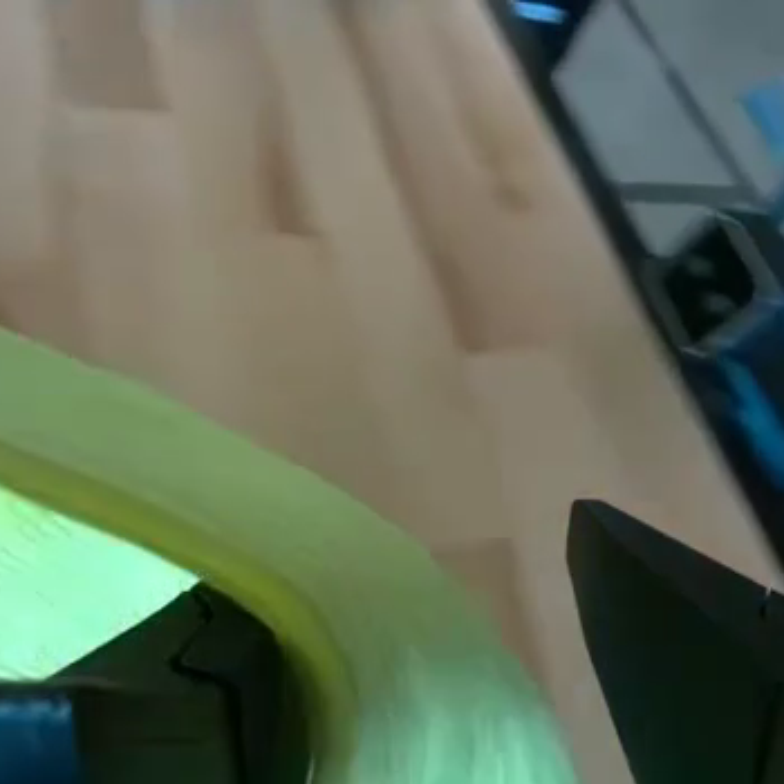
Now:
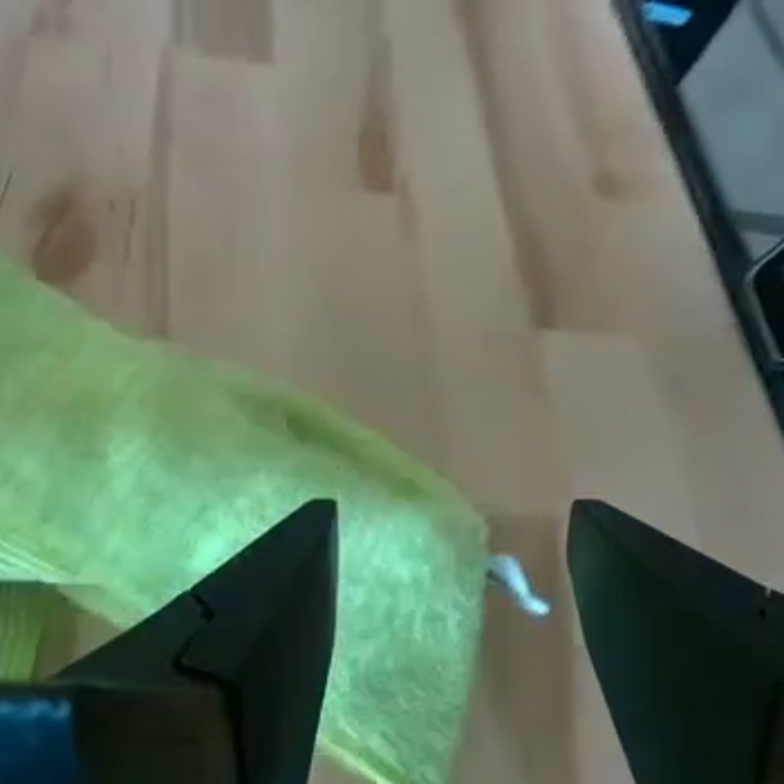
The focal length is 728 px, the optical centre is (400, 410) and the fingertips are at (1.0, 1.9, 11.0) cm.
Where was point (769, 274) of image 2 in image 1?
[675, 271]
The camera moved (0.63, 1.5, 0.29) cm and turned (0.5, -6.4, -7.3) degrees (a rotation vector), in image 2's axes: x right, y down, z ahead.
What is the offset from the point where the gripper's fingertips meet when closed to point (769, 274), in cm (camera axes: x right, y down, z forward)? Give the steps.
Same point in image 1: (675, 271)
Lens distortion: small
Corrected for the turn = (675, 271) rotated by (-0.5, 6.4, 7.3) degrees = (788, 314)
Parallax in y = 314 - 274 = 40 px
Pixels from centre = 314 - 410 = -96 px
Depth = (focal length * move down - pixels from centre * move ahead) / parallax = (728 * 1.5 - (-96) * 0.29) / 40 = (1092 - (-27.84)) / 40 = 1119.84 / 40 = 28.0 cm
Right of the camera = (x - centre x) * depth / focal length = (769 - 400) * 28.0 / 728 = 14.2 cm
Down from the camera = (y - centre y) * depth / focal length = (274 - 410) * 28.0 / 728 = -5.2 cm
From the fingertips = (right, down, depth) - fingertips = (14.2, -5.2, 28.0) - (1.0, 1.9, 11.0) = (13.2, -7.1, 17.0) cm
Is that point where the fingertips would close? no
